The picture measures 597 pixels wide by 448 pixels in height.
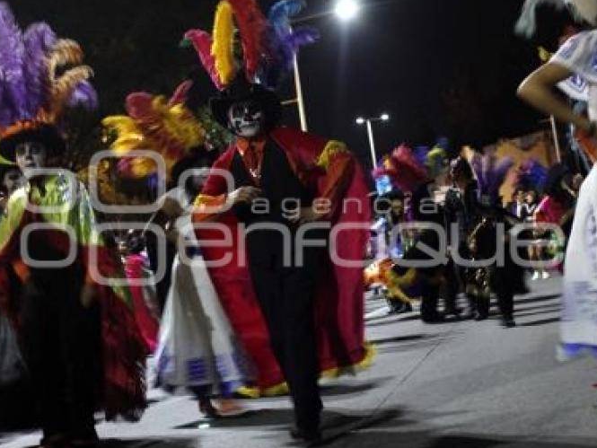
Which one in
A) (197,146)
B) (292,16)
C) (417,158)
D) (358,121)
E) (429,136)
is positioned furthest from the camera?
(358,121)

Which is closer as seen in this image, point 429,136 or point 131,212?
point 131,212

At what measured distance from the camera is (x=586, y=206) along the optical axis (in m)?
4.13

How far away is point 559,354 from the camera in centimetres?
431

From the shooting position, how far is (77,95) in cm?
623

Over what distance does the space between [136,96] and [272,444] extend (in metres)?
2.80

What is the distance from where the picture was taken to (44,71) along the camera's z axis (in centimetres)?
601

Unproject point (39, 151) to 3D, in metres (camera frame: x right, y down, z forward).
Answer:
(-1.49, -0.42, 5.85)

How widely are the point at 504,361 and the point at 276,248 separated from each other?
2684mm

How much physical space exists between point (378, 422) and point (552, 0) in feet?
12.6

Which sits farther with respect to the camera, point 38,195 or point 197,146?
point 197,146

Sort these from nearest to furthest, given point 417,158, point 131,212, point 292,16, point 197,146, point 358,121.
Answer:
point 292,16 < point 197,146 < point 131,212 < point 417,158 < point 358,121

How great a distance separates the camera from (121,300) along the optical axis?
6.06 m

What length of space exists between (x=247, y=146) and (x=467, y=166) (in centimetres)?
538

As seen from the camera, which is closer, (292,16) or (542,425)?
(542,425)

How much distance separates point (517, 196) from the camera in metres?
19.0

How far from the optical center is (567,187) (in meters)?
14.0

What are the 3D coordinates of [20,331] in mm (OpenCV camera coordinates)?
(-1614, 625, 5889)

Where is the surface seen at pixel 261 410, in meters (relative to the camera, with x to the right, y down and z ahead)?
(-0.24, 1.22, 6.67)

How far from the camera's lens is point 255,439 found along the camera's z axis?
221 inches

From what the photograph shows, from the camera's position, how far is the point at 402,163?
43.1 ft

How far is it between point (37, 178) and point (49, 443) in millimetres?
1527

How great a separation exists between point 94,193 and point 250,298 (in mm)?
2364
